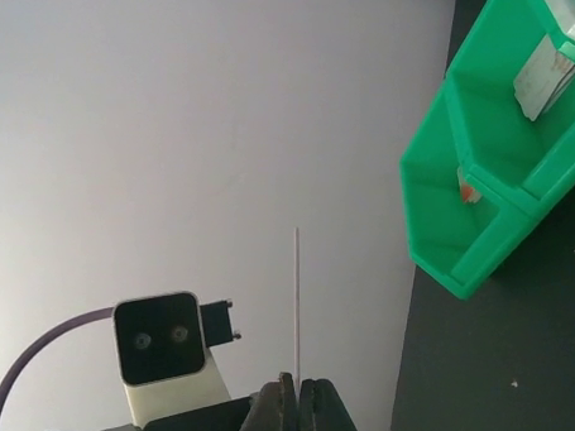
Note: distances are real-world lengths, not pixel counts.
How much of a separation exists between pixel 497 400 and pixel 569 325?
10.7 centimetres

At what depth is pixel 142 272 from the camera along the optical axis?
2.219ft

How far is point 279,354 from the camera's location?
692mm

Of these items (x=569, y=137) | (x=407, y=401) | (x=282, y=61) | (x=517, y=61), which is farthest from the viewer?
(x=282, y=61)

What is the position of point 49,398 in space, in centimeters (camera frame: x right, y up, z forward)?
(-30.7, -23.7, 62.1)

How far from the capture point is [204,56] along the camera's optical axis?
732mm

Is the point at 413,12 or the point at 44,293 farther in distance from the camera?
the point at 413,12

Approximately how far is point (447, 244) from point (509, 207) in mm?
114

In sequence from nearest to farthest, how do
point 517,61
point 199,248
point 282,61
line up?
point 517,61 < point 199,248 < point 282,61

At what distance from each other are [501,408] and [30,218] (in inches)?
23.85

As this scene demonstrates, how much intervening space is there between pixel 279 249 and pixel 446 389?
0.30m

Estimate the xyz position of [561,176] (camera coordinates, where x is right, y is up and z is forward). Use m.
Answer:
(0.198, 0.028, 0.358)

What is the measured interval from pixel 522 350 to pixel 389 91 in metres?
0.47

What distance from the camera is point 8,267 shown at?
2.123 feet

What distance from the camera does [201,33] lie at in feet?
2.42

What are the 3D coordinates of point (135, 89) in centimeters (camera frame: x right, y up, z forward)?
(-21.6, 18.0, 70.9)

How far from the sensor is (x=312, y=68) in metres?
0.76

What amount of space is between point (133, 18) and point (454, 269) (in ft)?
1.87

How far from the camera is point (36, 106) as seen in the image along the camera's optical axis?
2.234ft

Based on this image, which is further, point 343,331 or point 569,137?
point 343,331

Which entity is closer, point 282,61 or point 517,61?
point 517,61

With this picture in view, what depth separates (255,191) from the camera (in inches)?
28.23

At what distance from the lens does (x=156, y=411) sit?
8.83 inches
